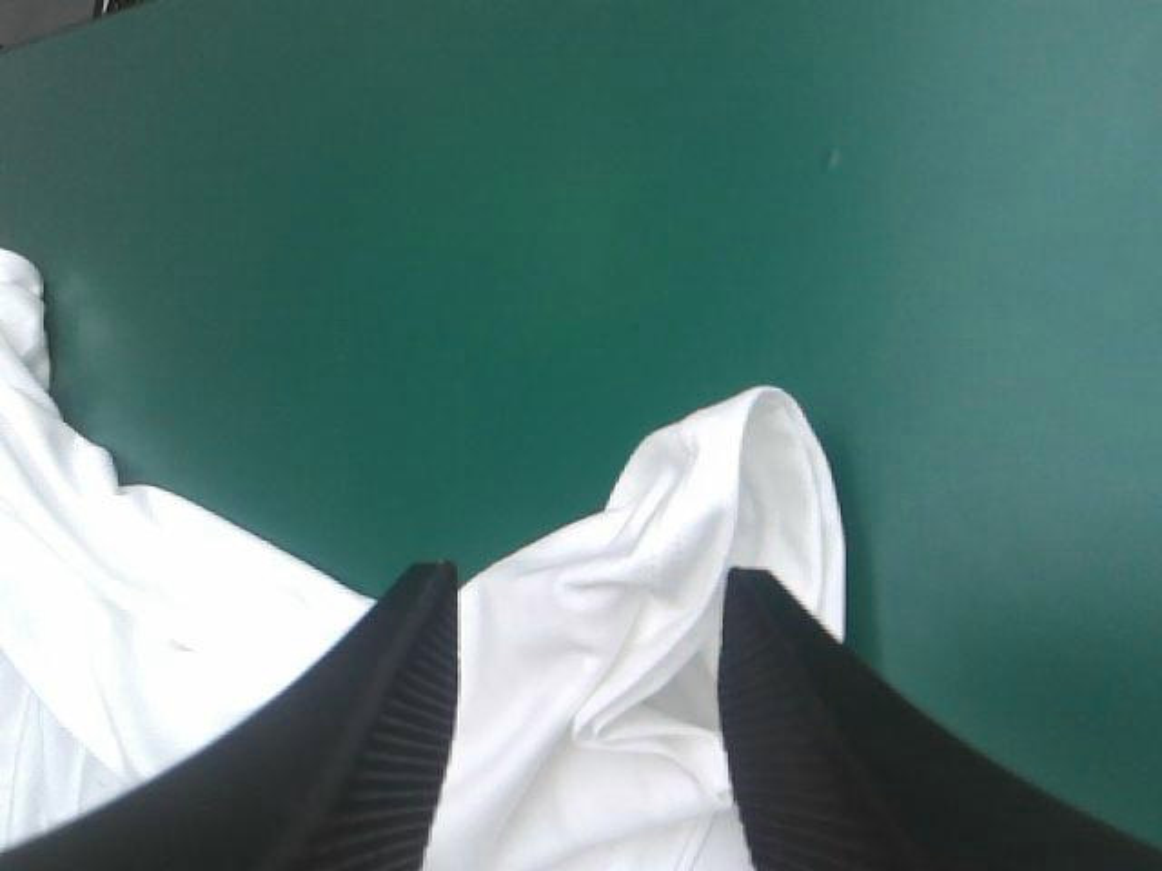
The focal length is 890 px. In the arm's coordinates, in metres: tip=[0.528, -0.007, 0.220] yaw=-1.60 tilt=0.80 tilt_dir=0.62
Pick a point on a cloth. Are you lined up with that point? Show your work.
Cloth: at (155, 621)
Where the gripper would land, going straight down: (865, 631)
Offset right in the image ≈ -0.312 m
Offset up in the image ≈ -0.001 m
Image right, in the arm's axes = (cos(yaw), sin(yaw)) = (cos(-1.60), sin(-1.60)) = (-0.029, -1.000)
Image up, in the arm's axes = (-sin(yaw), cos(yaw)) = (1.000, -0.029)
Move = offset right × image right + offset up × image up = -0.312 × (-0.029, -1.000) + (-0.001) × (1.000, -0.029) = (0.008, 0.312) m
Goal = tip + move = (0.528, -0.007) + (0.008, 0.312) = (0.536, 0.305) m
Length of the move = √(0.008² + 0.312²) = 0.312 m
Lined up (within 0.02 m)? 0.312 ≥ 0.02, so no
